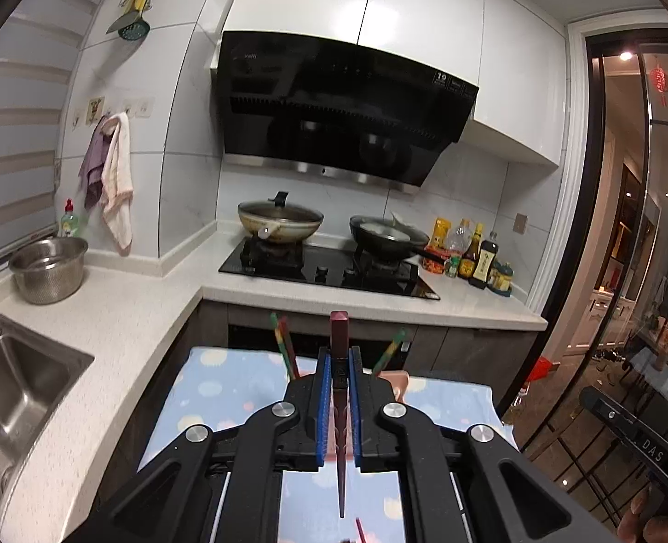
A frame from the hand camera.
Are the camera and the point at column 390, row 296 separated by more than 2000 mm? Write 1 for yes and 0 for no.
0
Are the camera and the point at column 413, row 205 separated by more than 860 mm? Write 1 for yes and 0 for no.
1
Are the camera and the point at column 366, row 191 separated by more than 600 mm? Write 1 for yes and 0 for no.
1
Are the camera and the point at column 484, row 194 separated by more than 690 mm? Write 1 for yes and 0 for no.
1
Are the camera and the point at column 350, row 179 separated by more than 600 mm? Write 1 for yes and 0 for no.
1
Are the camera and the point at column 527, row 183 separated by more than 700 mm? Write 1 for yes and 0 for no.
1
